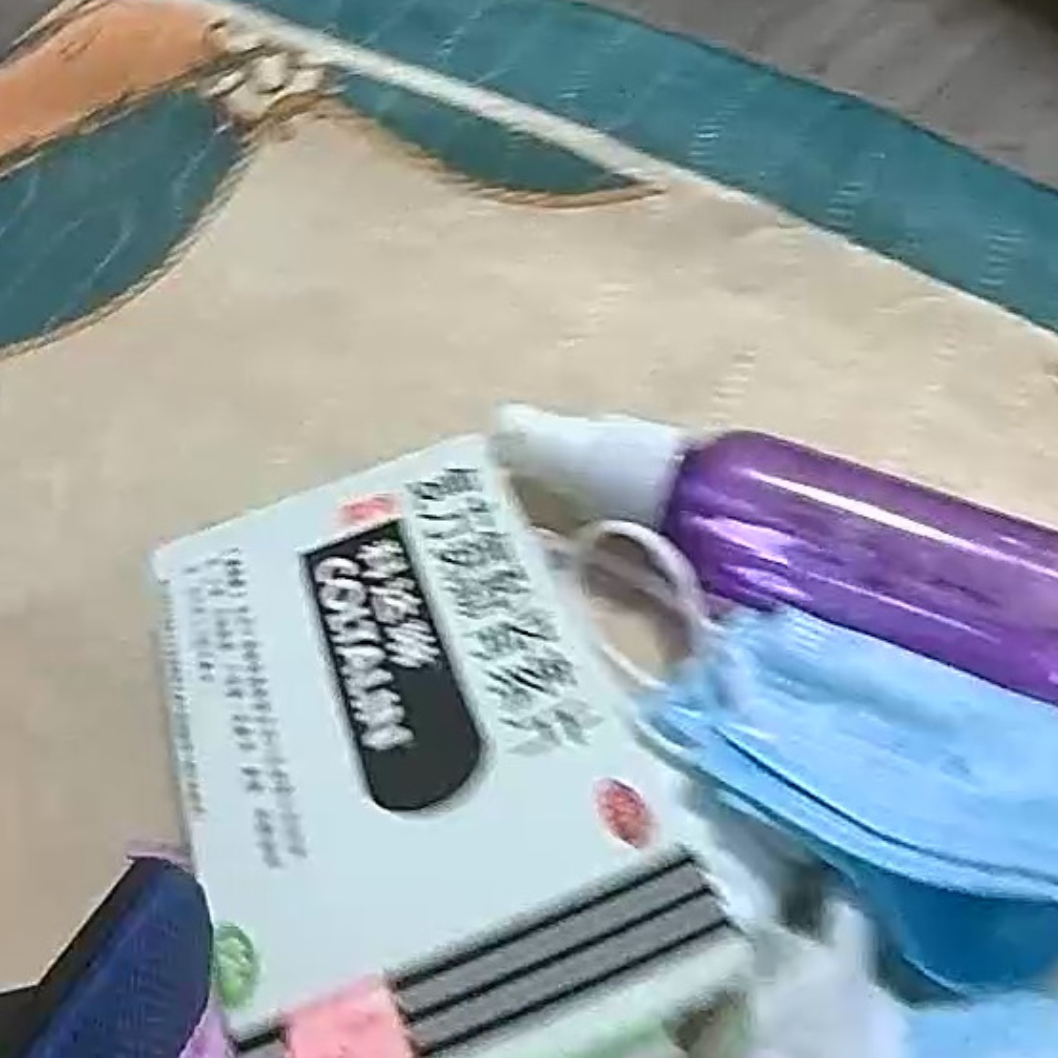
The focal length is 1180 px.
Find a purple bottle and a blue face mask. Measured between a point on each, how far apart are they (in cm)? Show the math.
Purple bottle: pixel (774, 521), depth ~ 21.2 cm
Blue face mask: pixel (976, 814), depth ~ 17.6 cm
Offset across the image ~ 5.5 cm
Depth offset = 21.2 - 17.6 = 3.6 cm
Distance = sqrt(offset across the image**2 + depth offset**2) = sqrt(5.5**2 + 3.6**2) = 6.6 cm
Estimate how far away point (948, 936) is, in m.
0.174
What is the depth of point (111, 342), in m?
0.249
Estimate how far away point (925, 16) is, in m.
0.659
